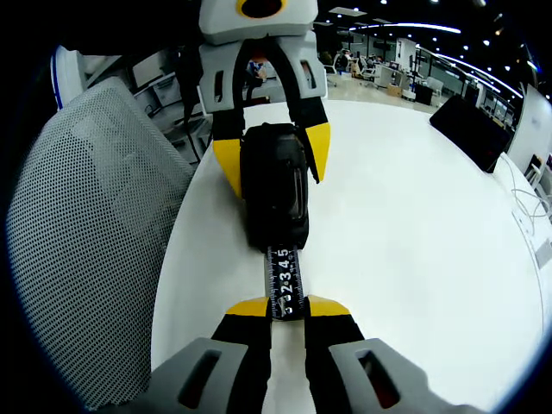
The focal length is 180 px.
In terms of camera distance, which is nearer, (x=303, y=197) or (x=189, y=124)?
(x=303, y=197)

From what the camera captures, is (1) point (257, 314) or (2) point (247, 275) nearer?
(1) point (257, 314)

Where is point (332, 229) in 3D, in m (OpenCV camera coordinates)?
(0.045, 0.016, 0.164)

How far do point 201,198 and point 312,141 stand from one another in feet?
0.479

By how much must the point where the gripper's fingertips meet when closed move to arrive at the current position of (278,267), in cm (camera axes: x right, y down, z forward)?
(-0.8, -2.1, 0.6)

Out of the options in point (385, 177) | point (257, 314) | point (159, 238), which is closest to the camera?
point (257, 314)

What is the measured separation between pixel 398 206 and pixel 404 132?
0.235 metres

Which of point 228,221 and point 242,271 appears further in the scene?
point 228,221

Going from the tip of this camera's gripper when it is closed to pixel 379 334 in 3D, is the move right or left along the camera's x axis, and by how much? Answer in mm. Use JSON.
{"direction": "right", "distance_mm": 67}

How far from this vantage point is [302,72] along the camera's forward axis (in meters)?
0.109

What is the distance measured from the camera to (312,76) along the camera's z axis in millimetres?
112

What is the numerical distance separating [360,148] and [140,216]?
0.307m

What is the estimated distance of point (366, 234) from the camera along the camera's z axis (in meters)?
0.157

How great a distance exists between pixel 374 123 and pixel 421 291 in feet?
1.088

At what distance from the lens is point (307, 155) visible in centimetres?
14.0

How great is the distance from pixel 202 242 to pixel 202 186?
0.087m

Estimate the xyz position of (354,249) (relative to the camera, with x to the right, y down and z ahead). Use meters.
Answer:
(0.062, 0.033, 0.149)

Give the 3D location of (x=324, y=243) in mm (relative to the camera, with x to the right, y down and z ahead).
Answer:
(36, 27, 155)

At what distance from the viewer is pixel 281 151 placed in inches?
4.41

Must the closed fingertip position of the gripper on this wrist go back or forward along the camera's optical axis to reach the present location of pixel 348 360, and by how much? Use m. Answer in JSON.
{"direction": "back", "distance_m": 0.078}

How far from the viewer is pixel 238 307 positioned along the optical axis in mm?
86

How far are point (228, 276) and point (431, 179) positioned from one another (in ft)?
0.940

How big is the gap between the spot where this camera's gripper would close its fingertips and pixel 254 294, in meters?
0.027

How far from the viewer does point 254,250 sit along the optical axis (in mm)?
156

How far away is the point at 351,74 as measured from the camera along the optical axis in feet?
12.680

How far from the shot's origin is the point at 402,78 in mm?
2803

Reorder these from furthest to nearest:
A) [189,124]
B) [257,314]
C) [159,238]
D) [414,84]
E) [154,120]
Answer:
[414,84] → [189,124] → [154,120] → [159,238] → [257,314]
